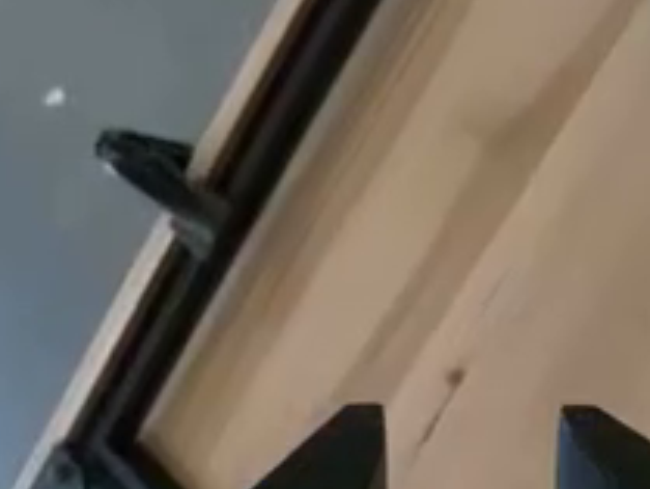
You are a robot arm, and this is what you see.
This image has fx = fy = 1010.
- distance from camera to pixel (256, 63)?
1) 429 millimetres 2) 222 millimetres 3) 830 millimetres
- 1)
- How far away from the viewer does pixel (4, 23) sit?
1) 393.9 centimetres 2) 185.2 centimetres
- 2)
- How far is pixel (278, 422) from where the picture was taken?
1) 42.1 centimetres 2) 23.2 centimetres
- 1)
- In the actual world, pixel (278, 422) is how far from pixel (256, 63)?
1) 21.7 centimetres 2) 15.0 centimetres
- 2)
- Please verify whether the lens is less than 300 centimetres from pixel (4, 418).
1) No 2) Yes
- 2)
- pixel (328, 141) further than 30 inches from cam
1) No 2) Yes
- 1)
